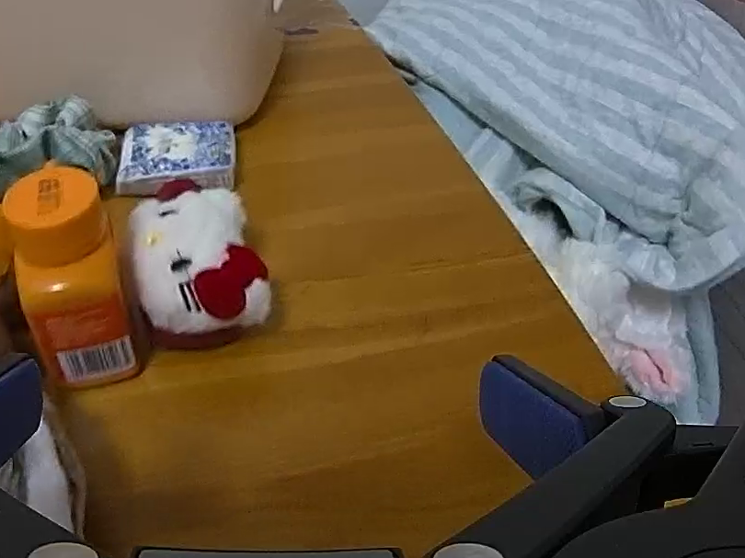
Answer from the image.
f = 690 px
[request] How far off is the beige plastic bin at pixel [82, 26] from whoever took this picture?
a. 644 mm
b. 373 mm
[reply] b
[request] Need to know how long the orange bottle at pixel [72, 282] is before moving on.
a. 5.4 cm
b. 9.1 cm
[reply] b
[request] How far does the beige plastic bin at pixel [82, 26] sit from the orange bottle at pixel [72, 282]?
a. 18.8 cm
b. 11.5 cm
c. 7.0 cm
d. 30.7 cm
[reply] a
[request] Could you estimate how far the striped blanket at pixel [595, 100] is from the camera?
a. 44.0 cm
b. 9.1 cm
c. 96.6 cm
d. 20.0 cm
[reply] a
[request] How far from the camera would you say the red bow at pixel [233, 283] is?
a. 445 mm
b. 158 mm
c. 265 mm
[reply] c
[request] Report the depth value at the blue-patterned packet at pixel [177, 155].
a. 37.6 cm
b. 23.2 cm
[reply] a
